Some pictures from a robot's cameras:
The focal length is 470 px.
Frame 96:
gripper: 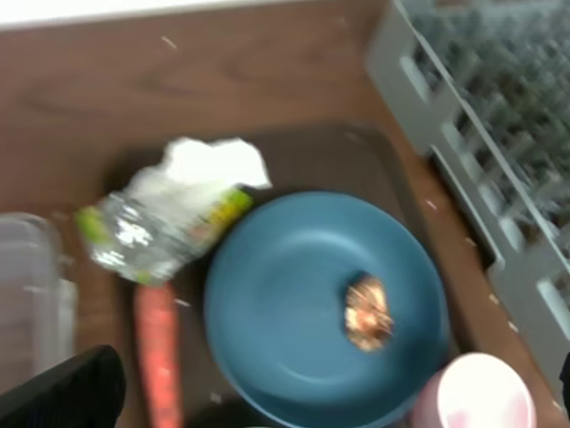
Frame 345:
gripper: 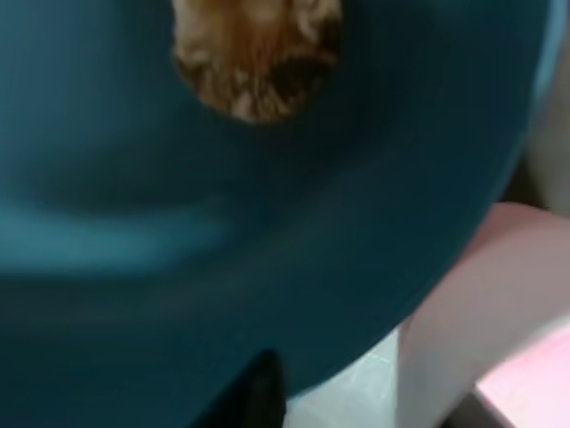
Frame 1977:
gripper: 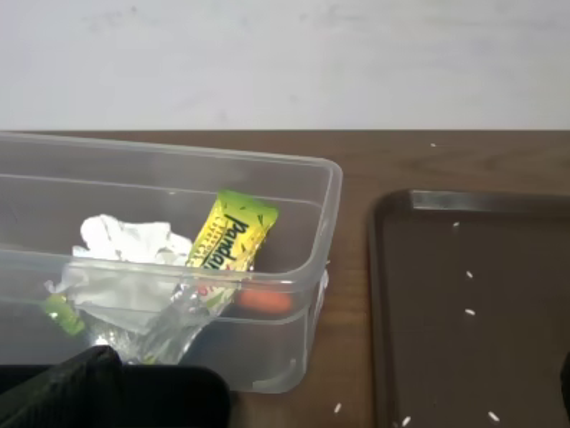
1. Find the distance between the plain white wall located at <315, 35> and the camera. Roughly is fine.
55 cm
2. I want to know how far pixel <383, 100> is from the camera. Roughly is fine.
59 cm
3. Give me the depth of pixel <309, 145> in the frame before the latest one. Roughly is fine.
13 cm
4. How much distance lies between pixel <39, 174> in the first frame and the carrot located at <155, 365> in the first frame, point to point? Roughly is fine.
21 cm
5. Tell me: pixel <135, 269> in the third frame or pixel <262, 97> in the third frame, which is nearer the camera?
Pixel <135, 269> in the third frame
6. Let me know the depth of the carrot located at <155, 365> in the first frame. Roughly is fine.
37 cm
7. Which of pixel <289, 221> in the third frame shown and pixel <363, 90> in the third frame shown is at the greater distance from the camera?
Pixel <363, 90> in the third frame shown
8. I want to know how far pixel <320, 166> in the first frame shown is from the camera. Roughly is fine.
50 cm
